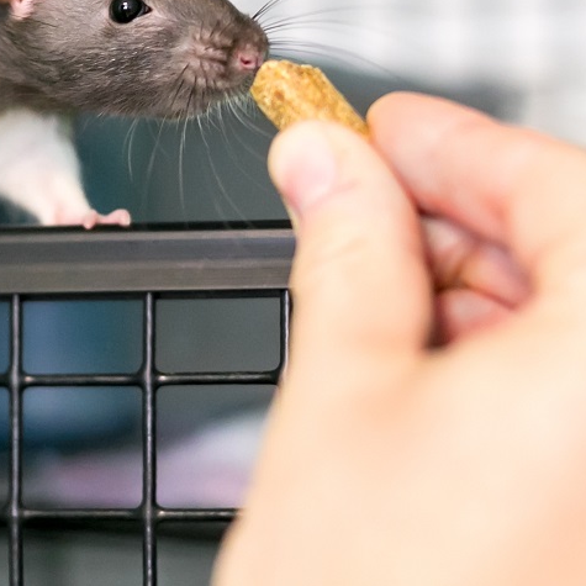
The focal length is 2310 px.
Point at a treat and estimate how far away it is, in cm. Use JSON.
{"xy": [301, 96], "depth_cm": 36.9}
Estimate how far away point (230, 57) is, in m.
0.466
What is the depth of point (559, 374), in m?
0.291
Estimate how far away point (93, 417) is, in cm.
54.2
